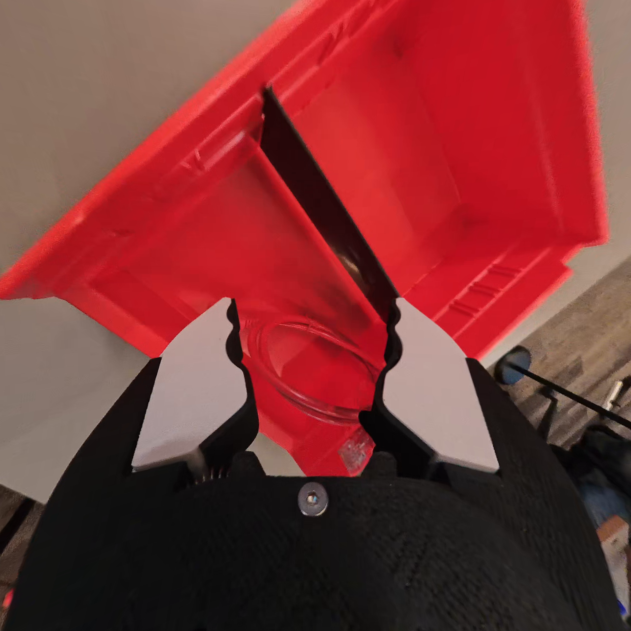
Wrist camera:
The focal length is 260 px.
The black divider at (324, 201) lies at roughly 15.7 cm from the camera.
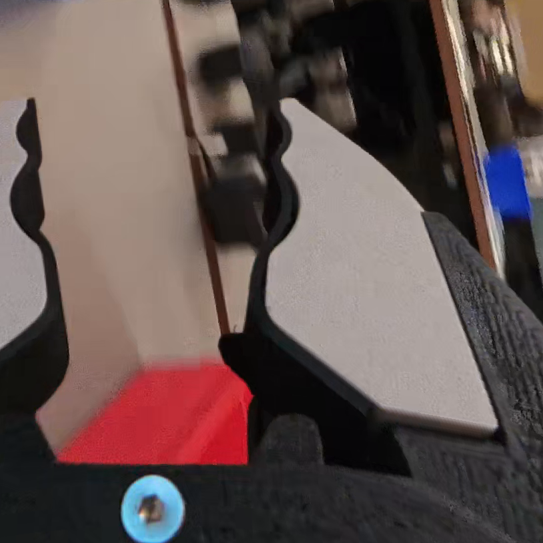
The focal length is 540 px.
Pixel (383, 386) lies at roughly 7.4 cm from the camera.
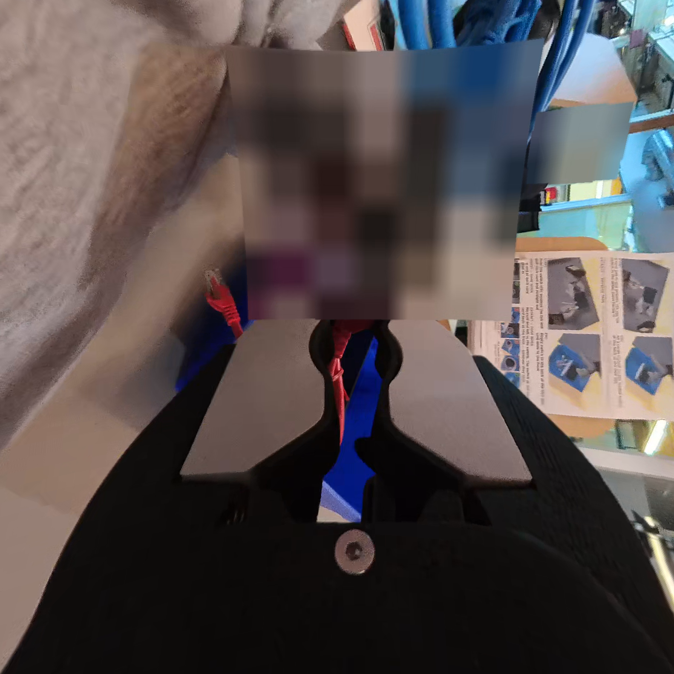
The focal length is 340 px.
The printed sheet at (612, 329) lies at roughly 54.9 cm from the camera.
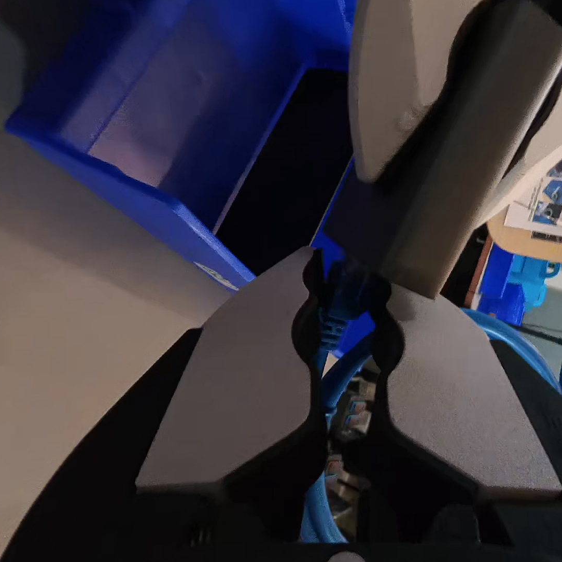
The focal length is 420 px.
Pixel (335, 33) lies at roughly 30.2 cm from the camera.
